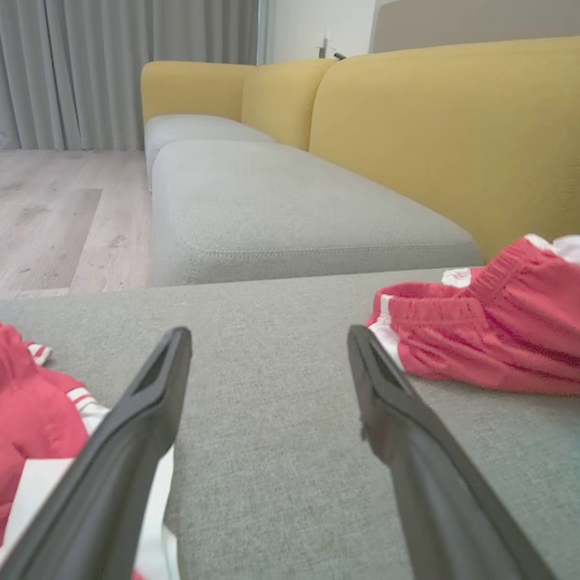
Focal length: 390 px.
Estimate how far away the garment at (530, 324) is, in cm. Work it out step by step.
Real span ≈ 10.1 cm
Edge pixels: (527, 392), (535, 235)
Span in the image = sqrt((535 - 527)^2 + (392 - 235)^2) = 157 px
Distance from the camera = focal length * real span / span in the image = 390 * 10.1 / 157 = 25.1 cm
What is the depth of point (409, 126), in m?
0.971
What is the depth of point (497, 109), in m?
0.728
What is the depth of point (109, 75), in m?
2.977
